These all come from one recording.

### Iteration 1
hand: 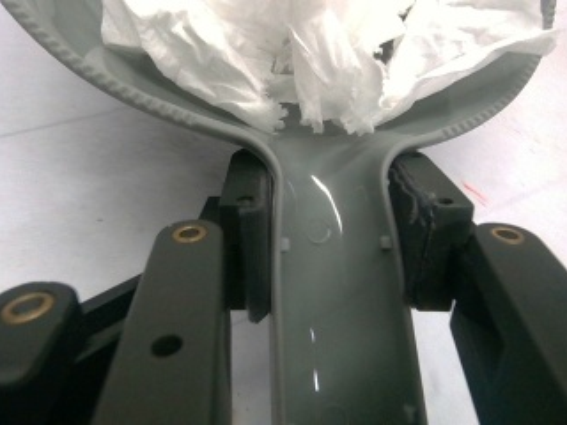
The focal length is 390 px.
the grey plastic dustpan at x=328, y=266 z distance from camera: 8.6 cm.
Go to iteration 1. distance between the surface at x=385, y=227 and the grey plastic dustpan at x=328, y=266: 1.6 cm.

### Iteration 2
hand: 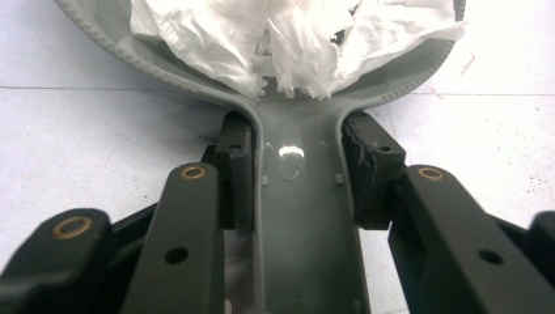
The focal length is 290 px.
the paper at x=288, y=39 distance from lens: 9.2 cm.
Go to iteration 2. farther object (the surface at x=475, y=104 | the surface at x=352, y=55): The surface at x=475, y=104.
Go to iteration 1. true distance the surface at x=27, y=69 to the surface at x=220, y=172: 8.3 cm.
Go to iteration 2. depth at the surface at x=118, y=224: 6.5 cm.
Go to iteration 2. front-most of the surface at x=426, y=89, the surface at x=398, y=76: The surface at x=398, y=76.
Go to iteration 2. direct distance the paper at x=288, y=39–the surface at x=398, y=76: 4.4 cm.
